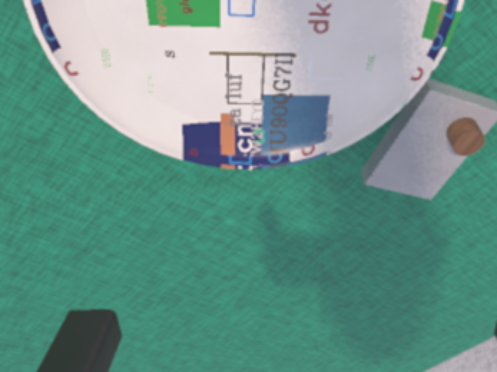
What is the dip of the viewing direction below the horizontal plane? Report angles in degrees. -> 45
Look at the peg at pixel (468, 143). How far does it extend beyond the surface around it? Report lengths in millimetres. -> 13
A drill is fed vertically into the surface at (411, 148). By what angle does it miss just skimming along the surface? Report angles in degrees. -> 90
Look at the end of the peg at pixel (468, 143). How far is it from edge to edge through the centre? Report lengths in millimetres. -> 19
